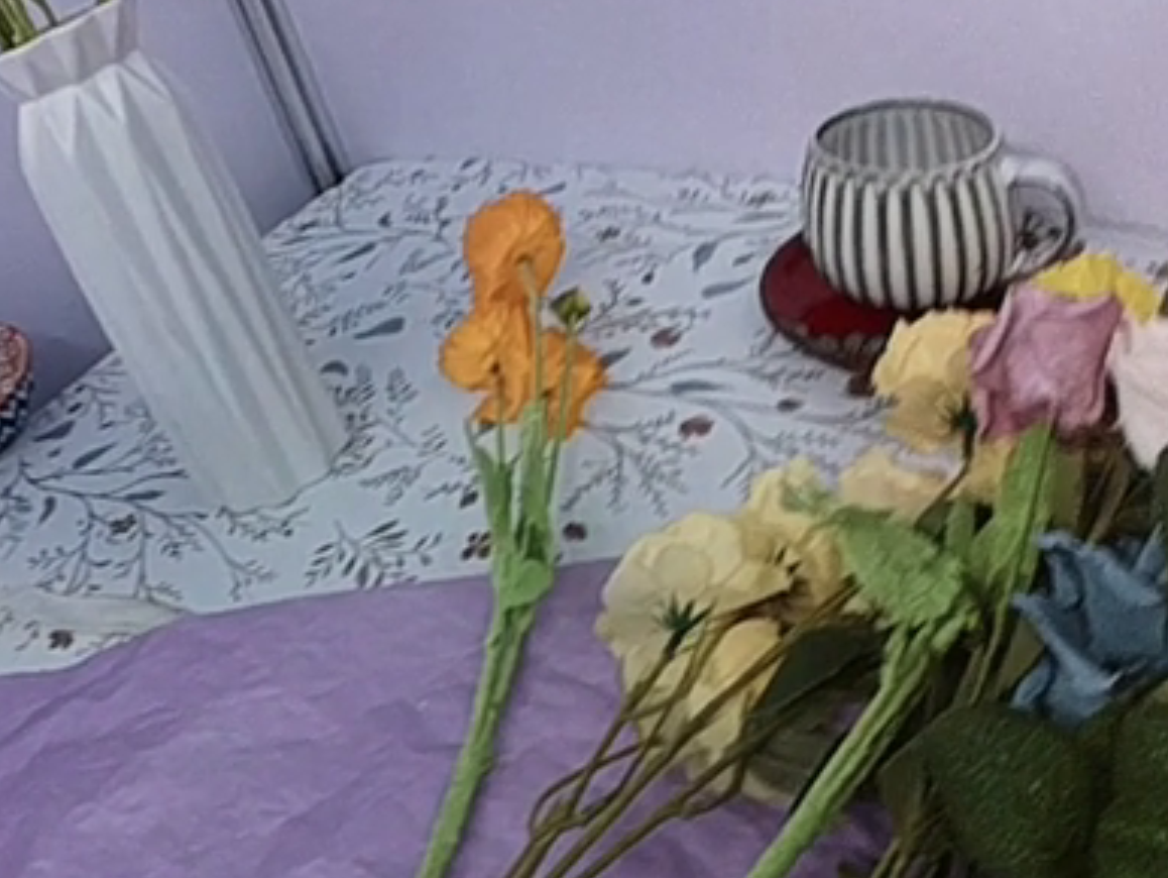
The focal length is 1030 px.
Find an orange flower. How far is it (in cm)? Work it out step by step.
Position in the image: (512, 237)
Edge pixels: (466, 260), (563, 239)
Size in pixels = √((563 − 466)² + (260 − 239)²) = 99 px
Actual size ≈ 5.1 cm
Depth = focal length × actual size / size in pixels = 1030 × 5.1 / 99 = 53.1 cm
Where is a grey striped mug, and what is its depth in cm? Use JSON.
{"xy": [915, 189], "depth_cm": 37.5}
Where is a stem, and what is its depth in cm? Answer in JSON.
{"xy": [915, 652], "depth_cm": 25.8}
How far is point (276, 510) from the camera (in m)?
0.48
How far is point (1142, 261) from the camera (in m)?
0.42
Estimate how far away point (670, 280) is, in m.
0.53
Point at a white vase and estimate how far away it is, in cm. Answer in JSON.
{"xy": [134, 192], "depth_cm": 37.8}
